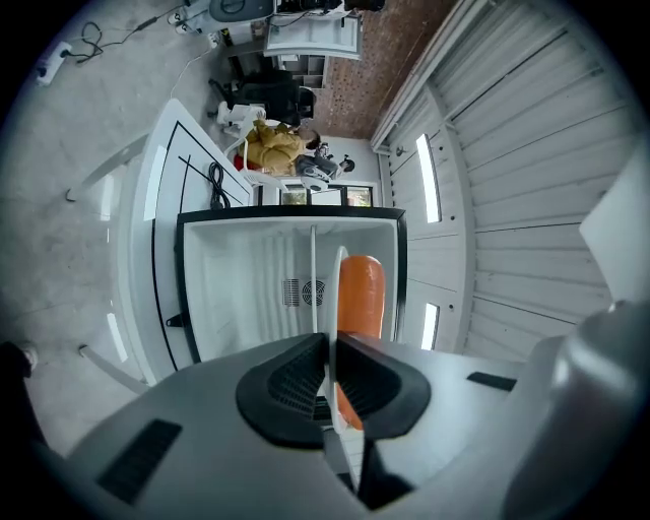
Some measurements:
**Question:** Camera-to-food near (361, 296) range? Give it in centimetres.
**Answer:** 11.6

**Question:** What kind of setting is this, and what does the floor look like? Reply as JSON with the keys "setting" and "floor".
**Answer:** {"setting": "indoor workspace", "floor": "smooth grey"}

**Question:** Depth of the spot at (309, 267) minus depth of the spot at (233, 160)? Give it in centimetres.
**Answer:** -65.9

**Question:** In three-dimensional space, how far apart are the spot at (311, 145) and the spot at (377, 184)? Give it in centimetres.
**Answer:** 220.4

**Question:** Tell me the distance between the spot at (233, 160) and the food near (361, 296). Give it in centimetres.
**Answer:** 160.8

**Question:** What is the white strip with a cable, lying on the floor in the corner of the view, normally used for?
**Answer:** It looks like a power strip, which is normally used to plug several electrical devices into one outlet.

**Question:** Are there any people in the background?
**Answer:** Yes, there are people in the background, one of them wearing mustard-yellow clothing.

